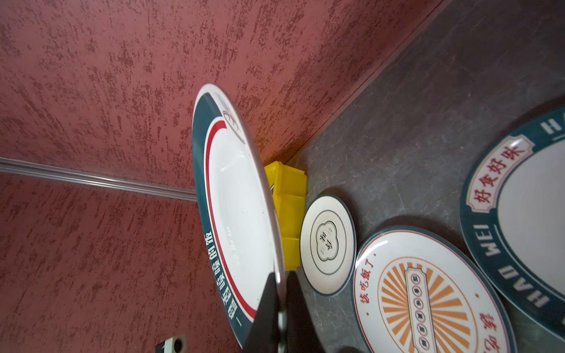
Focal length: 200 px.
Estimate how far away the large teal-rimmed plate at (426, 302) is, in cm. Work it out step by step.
Real span ≈ 17.3 cm
Edge pixels: (351, 289), (493, 289)
Span in the image = 493 - 351 = 142 px
Distance = focal length * real span / span in the image = 200 * 17.3 / 142 = 24.4 cm
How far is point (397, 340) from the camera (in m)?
0.260
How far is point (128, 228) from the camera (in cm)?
73.4
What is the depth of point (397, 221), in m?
0.296
